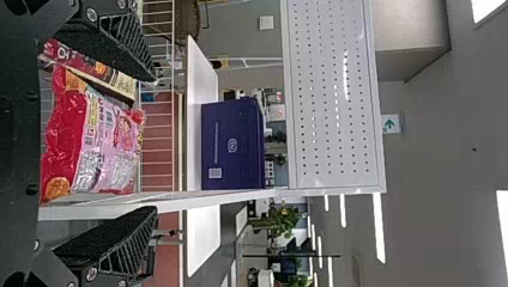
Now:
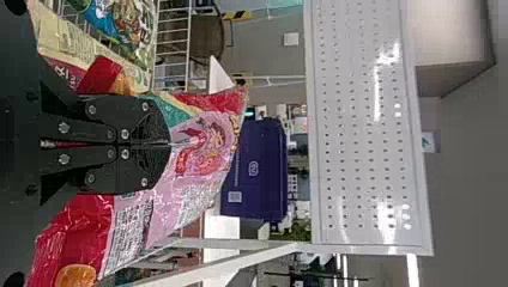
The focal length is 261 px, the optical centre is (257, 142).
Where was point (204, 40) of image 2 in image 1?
[180, 21]
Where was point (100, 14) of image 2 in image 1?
out of view
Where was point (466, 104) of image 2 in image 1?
[427, 87]
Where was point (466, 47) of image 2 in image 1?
[426, 33]
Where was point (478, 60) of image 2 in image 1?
[436, 45]
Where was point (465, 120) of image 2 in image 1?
[426, 101]
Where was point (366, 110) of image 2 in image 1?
[334, 75]
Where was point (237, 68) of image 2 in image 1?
[213, 51]
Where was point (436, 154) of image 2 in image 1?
[401, 135]
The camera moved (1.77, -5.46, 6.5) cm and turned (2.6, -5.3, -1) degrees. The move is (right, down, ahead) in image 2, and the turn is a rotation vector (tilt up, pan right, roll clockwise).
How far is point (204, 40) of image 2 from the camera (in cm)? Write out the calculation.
In image 1: (180, 21)
Lens distortion: small
Without the rotation = (180, 21) rotated by (-2.6, 5.3, 1) degrees = (209, 36)
Disparity in x = 209 - 204 = 5 px, too small to triangulate
Depth ~ 177.4 cm
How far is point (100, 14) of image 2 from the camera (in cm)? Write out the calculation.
In image 1: out of view, so can't triangulate
Depth ~ 39.0 cm
